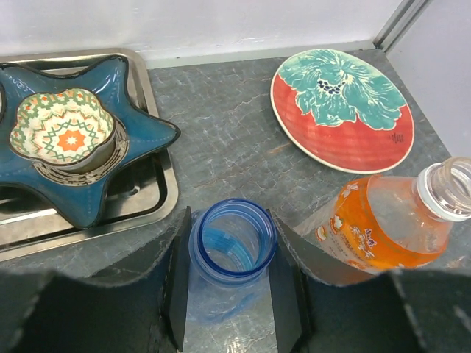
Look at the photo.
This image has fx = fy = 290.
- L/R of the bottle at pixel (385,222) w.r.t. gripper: Right.
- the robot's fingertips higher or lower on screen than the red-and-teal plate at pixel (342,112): Lower.
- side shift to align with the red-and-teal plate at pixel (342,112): 16.5 centimeters to the right.
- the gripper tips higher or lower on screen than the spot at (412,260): Higher.
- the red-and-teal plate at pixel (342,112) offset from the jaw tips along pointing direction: 26.8 centimeters.
